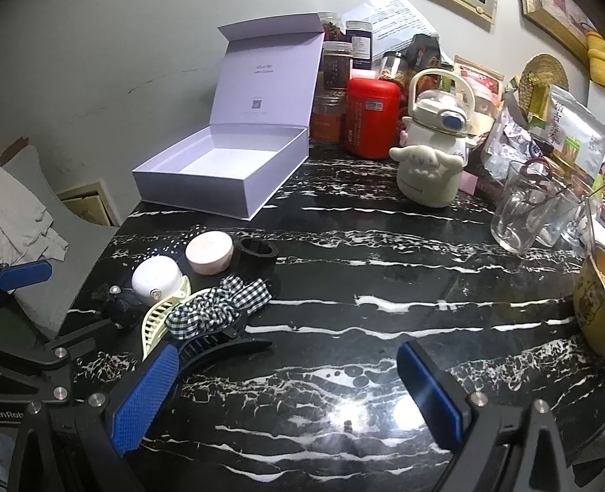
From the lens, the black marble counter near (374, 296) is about 9.4 inches away.
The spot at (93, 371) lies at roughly 6.5 inches from the camera.
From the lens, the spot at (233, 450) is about 5.3 inches away.
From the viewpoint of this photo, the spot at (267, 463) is 5.1 inches away.
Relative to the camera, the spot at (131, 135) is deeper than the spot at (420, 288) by 15.6 inches.
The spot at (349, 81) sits 16.6 inches from the camera.
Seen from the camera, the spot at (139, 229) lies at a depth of 12.8 inches.
